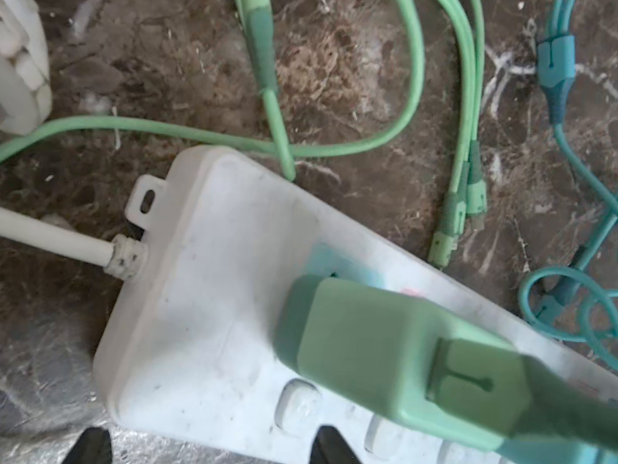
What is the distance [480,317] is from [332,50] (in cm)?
11.5

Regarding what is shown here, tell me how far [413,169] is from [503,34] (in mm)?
84

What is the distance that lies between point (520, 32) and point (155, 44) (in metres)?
0.19

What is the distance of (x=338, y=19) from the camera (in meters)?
0.17

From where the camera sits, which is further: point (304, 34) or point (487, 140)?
point (487, 140)

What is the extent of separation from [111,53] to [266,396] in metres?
0.11

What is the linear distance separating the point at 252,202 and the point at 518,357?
0.07 m

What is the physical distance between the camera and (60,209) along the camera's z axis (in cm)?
11.6

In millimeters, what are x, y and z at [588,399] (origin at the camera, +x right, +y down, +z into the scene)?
(50, 29, 96)

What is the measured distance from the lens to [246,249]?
0.397 ft

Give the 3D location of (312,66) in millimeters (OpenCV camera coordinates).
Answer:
(0, -60, 166)

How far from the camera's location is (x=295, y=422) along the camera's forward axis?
13.9cm

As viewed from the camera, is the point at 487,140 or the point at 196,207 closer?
the point at 196,207

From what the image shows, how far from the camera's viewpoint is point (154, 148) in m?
0.13

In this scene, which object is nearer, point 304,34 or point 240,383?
point 240,383

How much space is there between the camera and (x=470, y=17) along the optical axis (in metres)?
0.22

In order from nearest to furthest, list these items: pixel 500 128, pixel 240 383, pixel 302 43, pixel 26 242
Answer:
pixel 26 242
pixel 240 383
pixel 302 43
pixel 500 128

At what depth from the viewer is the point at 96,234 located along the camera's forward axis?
0.404 ft

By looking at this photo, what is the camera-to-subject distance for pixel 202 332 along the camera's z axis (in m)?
0.12

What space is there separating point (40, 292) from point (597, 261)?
0.32m

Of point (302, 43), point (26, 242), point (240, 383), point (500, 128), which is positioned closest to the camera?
point (26, 242)

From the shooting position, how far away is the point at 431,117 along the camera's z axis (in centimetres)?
20.8

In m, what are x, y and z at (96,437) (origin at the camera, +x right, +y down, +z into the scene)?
(-0.044, 0.040, 0.082)
